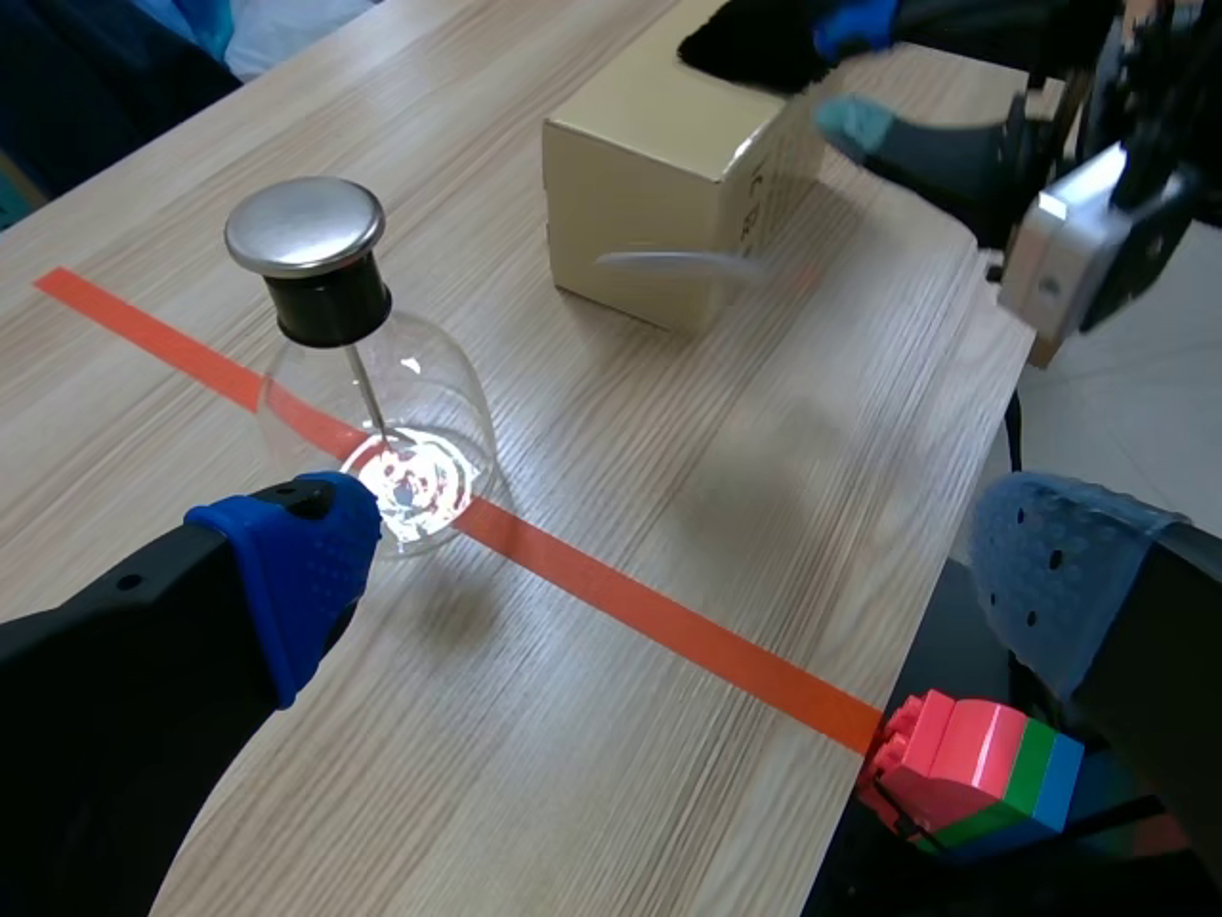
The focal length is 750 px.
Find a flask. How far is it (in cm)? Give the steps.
Location: (371, 392)
Endpoints: (261, 192), (438, 546)
Span in pixels = sqrt((438 - 261)^2 + (546 - 192)^2) = 396 px
Real span: about 16.2 cm
Depth = focal length * real span / span in pixels = 750 * 16.2 / 396 = 30.7 cm
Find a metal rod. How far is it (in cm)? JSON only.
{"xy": [354, 358], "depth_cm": 27.4}
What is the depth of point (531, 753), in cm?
29.5
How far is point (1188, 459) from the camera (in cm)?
121.4
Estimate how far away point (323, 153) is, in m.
0.520
